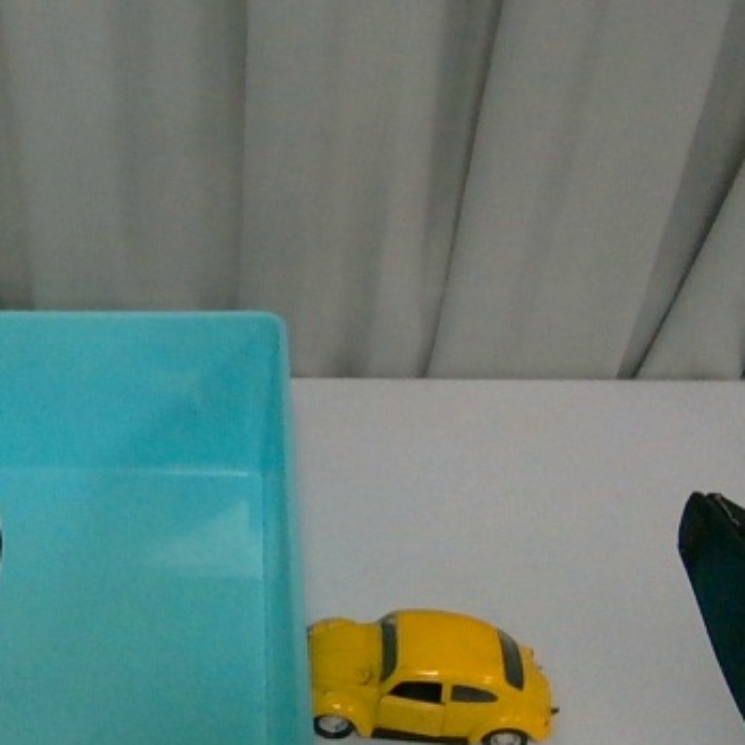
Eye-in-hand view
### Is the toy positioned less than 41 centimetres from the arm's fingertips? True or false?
True.

